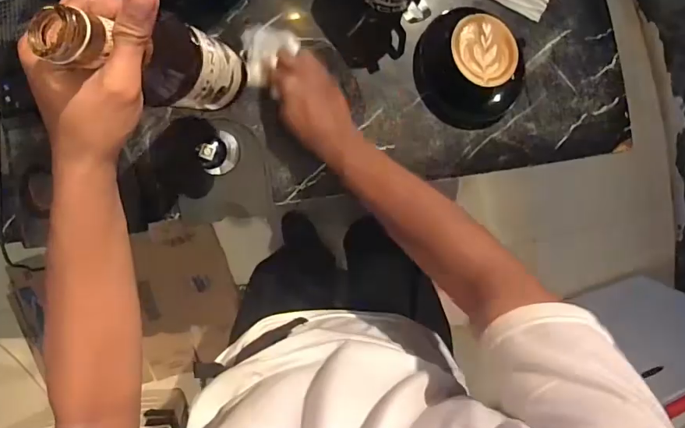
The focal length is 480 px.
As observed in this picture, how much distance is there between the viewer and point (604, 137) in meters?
0.660

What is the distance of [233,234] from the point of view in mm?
1423

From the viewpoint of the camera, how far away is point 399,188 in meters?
0.489

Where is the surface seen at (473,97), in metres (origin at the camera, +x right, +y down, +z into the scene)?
(0.187, -0.157, 0.640)

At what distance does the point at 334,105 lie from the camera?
1.800 feet

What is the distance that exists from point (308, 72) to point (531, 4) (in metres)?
0.370

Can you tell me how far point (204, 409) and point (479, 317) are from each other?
301mm

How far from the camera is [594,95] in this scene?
664 mm

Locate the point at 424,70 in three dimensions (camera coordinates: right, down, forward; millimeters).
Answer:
(115, -190, 624)

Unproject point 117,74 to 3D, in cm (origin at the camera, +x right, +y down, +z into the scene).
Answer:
(-12.0, -7.6, 23.2)

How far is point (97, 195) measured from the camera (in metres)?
0.275

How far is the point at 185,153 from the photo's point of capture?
609 millimetres

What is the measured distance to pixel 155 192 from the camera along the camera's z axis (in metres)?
0.614

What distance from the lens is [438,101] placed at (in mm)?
637

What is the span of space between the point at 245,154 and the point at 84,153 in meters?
0.375
